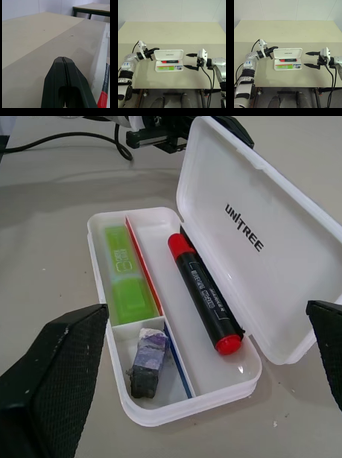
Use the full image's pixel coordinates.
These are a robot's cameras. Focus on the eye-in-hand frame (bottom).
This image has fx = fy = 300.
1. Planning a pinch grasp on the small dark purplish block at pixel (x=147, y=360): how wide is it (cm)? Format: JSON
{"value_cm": 1.7}
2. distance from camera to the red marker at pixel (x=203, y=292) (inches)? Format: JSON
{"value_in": 8.6}
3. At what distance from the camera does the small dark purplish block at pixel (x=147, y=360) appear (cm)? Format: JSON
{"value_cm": 17.9}
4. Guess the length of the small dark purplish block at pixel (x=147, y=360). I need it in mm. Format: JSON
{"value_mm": 43}
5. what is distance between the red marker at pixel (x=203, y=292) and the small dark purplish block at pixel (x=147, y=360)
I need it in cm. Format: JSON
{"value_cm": 6.8}
